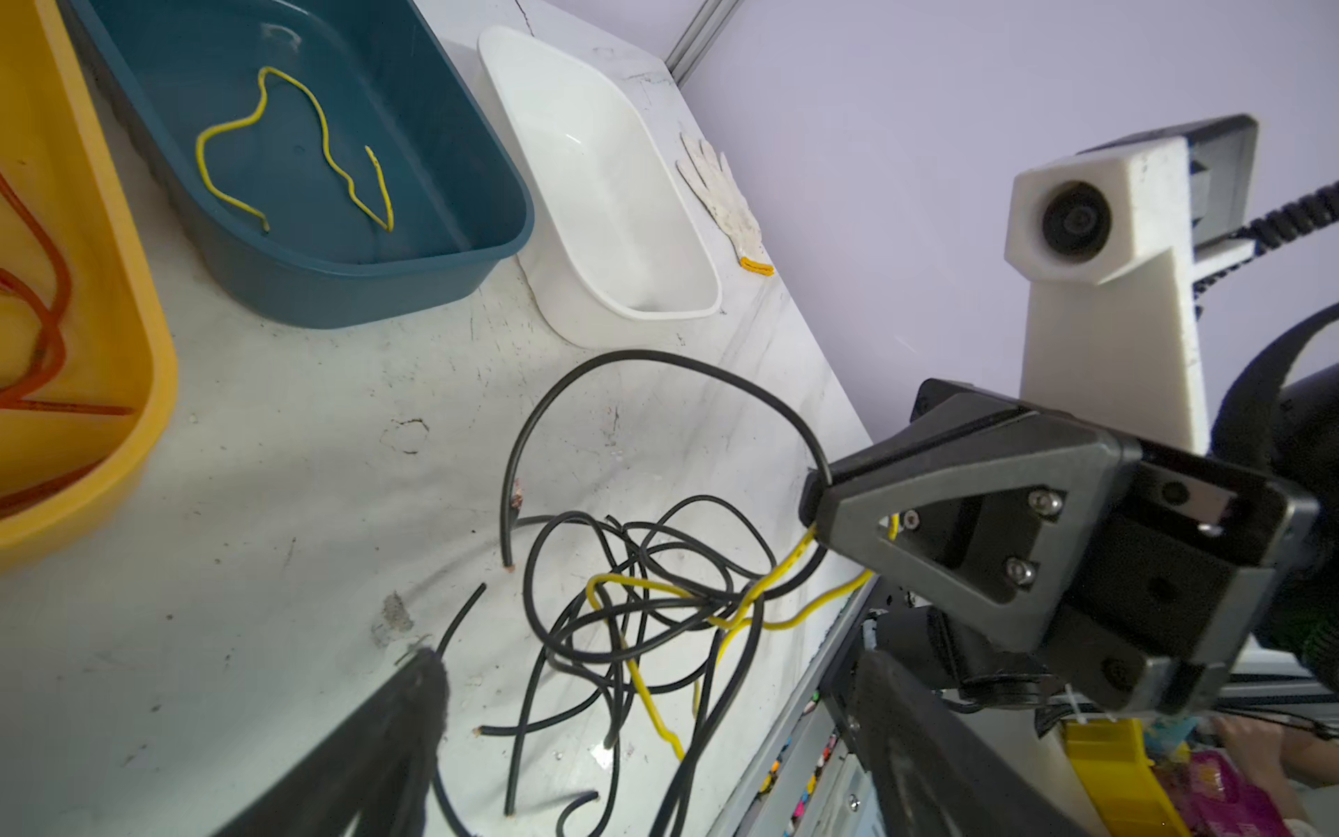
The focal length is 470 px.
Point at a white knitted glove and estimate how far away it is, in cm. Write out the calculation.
Pixel: (708, 176)
Opposite edges: (682, 134), (774, 273)
Span in the image = sqrt((774 - 682)^2 + (273 - 134)^2) = 167 px
Physical span ≈ 22.0 cm
Depth = focal length * physical span / span in the image = 470 * 22.0 / 167 = 61.9 cm
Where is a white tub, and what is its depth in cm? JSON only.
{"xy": [621, 271], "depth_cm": 43.2}
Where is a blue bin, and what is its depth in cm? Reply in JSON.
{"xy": [174, 56], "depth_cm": 25.3}
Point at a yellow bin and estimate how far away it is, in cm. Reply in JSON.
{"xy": [118, 338], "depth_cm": 17.4}
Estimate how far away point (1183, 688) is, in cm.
12.4
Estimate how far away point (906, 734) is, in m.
0.078
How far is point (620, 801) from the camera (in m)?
0.247
